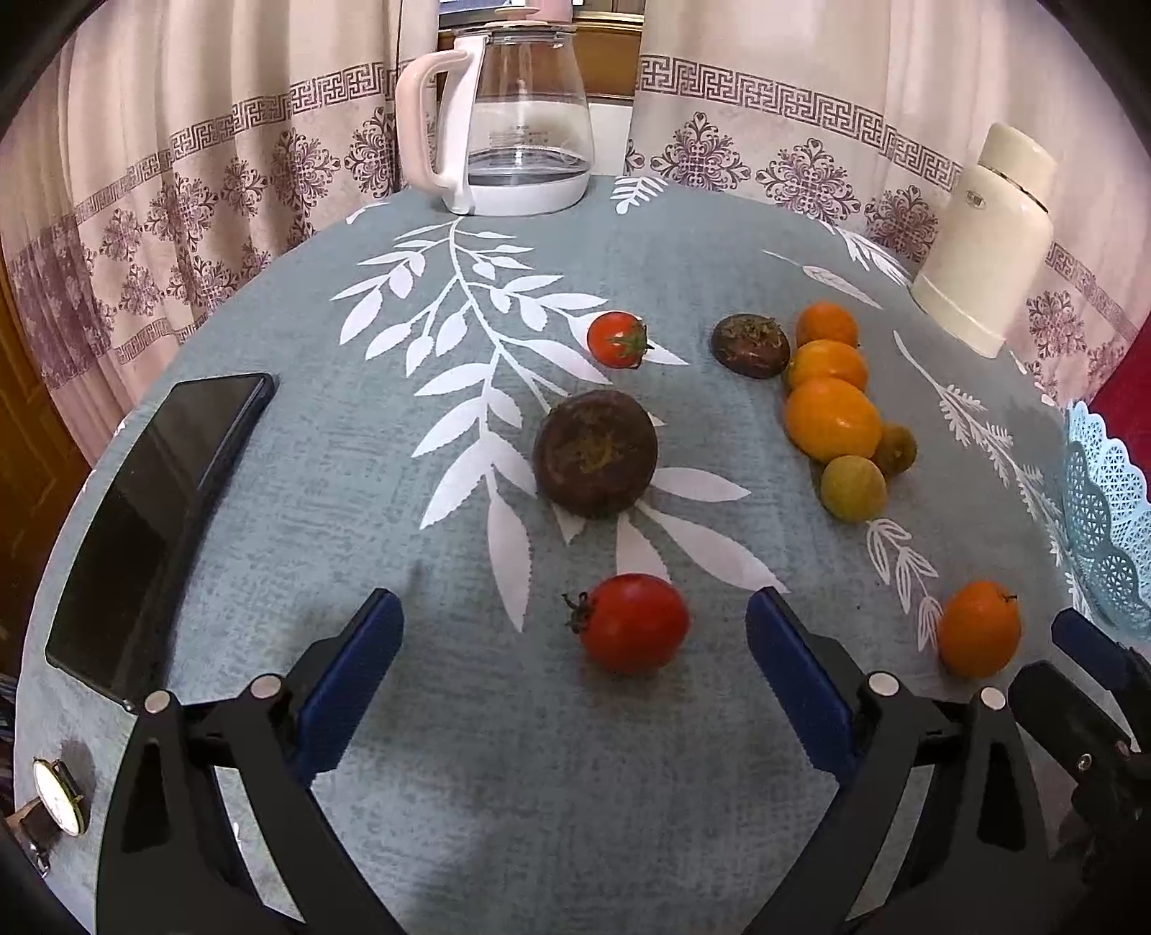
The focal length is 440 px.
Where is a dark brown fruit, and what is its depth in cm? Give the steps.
Location: (597, 446)
Edge pixels: (573, 513), (619, 392)
Size in the image = sqrt((619 - 573)**2 + (513 - 392)**2) = 129 px
Real size ~ 4.4 cm
Distance from the camera = focal length * real size / size in the image = 440 * 4.4 / 129 = 15.0 cm
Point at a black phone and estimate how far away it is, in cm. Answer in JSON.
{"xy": [198, 436], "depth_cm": 14.7}
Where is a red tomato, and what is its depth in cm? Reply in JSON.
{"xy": [629, 624], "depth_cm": 10.4}
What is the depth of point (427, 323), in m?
0.215
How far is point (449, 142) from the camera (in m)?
0.289
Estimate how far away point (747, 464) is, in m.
0.169
